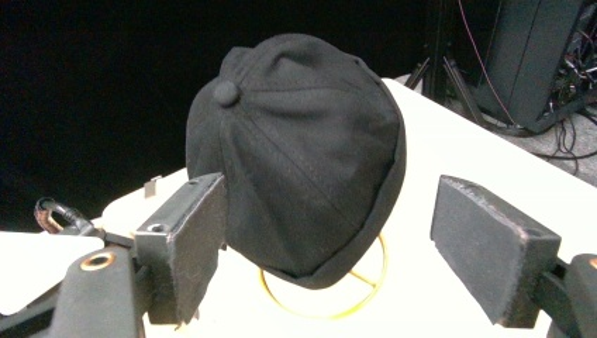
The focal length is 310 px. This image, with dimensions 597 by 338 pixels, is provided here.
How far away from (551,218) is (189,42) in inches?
41.30

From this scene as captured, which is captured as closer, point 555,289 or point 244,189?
point 555,289

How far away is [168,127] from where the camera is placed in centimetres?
116.0

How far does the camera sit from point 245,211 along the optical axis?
19.9 centimetres

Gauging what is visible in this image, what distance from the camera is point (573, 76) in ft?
3.931

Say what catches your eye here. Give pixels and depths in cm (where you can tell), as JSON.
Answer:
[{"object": "gold wire stand", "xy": [376, 283]}, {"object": "black cap", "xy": [303, 162], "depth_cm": 18.3}]

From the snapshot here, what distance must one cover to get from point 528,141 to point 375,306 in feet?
4.394

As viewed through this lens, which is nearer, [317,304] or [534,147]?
[317,304]

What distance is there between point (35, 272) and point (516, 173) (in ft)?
1.669

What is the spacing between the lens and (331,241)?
0.647 ft

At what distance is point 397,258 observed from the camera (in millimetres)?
355

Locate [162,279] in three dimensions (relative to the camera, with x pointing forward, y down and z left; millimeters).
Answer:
(67, 25, 30)

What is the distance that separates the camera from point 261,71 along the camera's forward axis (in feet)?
0.628

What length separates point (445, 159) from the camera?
447 millimetres

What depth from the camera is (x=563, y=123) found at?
131.1 cm

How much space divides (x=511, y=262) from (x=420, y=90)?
1612 millimetres

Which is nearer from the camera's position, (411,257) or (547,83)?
(411,257)

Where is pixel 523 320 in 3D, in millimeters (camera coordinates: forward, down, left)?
(70, 35, -52)
